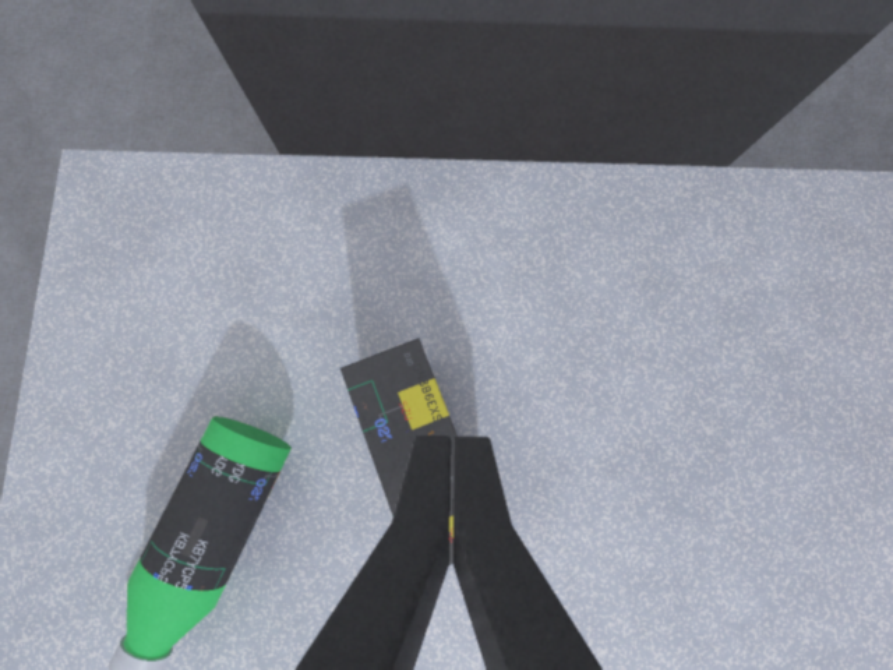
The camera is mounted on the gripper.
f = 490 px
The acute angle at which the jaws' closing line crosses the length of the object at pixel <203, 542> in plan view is 67 degrees.
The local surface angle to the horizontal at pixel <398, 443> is 0 degrees.
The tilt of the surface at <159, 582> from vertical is 88 degrees.
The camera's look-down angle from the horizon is 80 degrees.
